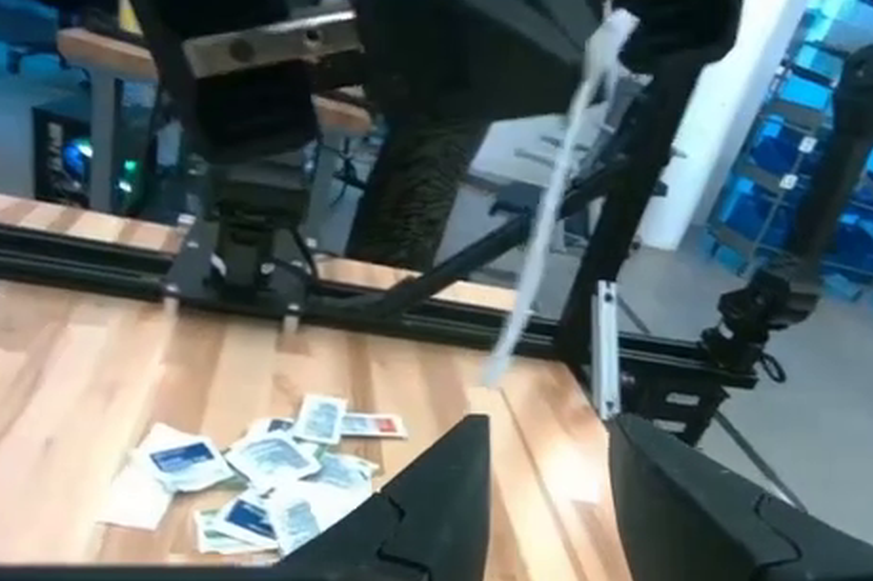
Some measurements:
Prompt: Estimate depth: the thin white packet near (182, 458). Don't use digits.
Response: Sixteen inches.

